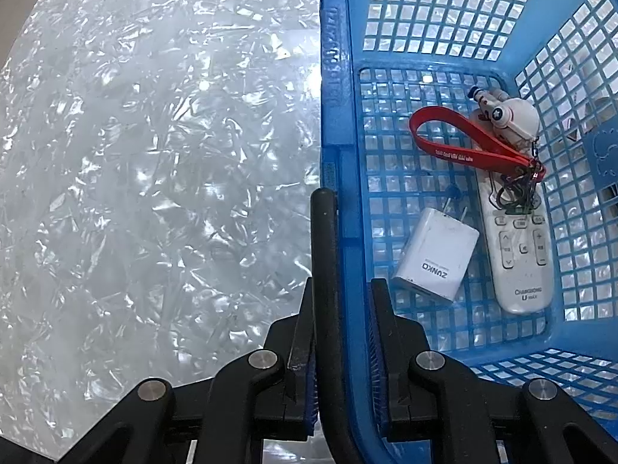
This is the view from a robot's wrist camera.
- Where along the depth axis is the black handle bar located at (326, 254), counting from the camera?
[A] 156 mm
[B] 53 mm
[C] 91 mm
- [C] 91 mm
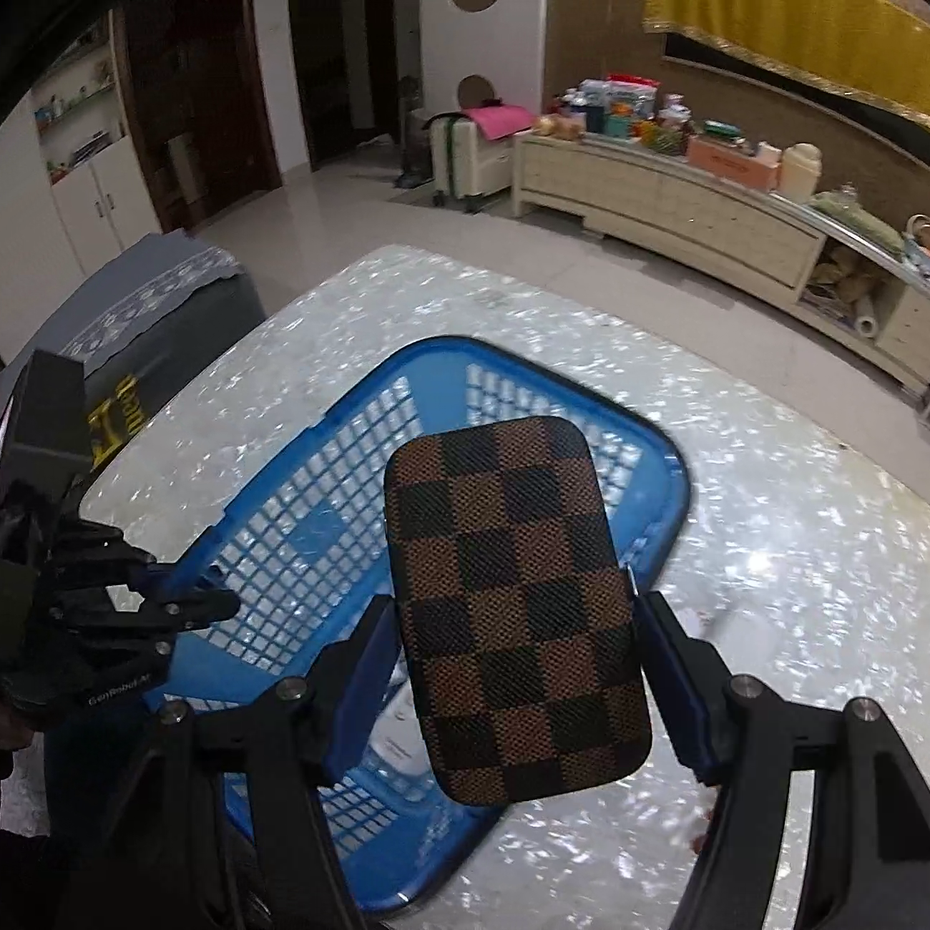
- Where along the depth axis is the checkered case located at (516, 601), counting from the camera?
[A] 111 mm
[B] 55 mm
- [A] 111 mm
